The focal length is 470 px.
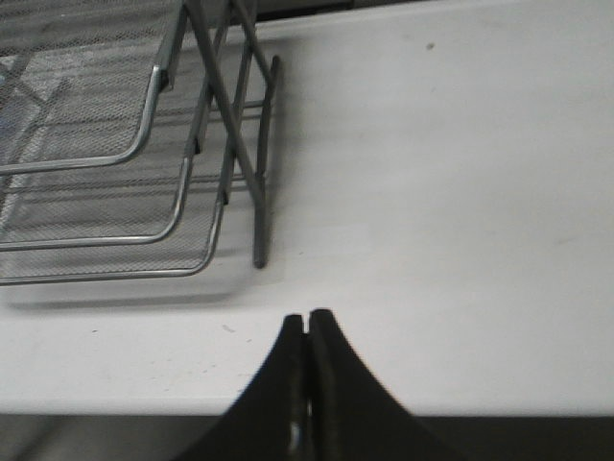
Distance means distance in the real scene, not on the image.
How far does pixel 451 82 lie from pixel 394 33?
0.104 m

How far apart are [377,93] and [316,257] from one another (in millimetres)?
201

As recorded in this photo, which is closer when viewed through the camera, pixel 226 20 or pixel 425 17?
pixel 226 20

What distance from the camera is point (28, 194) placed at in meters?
0.486

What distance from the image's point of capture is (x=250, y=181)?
0.400 metres

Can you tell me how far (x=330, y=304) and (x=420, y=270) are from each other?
7.7 centimetres

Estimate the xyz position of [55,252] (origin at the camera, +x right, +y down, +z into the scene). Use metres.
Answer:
(-0.232, 0.031, 0.445)

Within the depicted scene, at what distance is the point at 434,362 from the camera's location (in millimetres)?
335

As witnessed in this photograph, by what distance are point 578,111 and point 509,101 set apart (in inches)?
2.34

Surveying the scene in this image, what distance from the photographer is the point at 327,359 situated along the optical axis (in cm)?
8.8

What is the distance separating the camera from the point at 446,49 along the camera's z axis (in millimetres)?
511

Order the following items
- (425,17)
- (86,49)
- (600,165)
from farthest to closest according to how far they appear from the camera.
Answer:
(425,17)
(600,165)
(86,49)

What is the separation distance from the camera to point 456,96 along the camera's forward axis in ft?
1.546

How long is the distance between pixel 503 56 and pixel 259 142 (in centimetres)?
26.7

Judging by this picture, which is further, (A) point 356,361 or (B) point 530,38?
(B) point 530,38

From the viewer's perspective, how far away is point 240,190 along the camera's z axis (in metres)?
0.454

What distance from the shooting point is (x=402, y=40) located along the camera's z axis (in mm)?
532

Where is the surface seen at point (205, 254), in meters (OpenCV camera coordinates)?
(-0.074, 0.026, 0.357)

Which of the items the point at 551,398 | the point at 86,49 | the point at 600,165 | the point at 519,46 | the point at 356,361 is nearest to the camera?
the point at 356,361

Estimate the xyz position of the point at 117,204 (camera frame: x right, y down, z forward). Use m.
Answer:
(-0.182, -0.015, 0.463)

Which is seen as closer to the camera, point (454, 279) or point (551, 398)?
point (551, 398)

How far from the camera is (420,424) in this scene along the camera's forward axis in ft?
0.225

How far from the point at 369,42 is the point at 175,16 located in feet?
0.988
